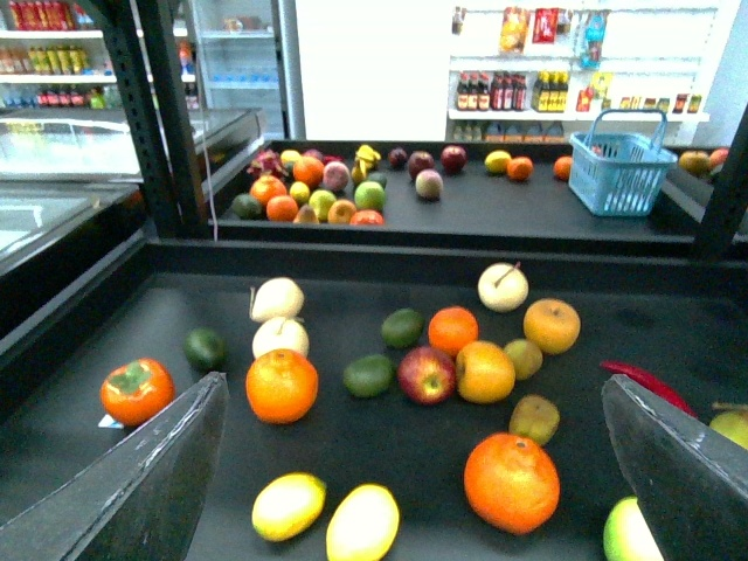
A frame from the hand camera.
In the camera view, does sliding the lemon toward the big orange at pixel column 511, row 482 mean moving it right or left?
Answer:
right
Would a sideways shift to the camera's right take the gripper away from or toward the big orange at pixel column 511, row 482?
Answer:
toward
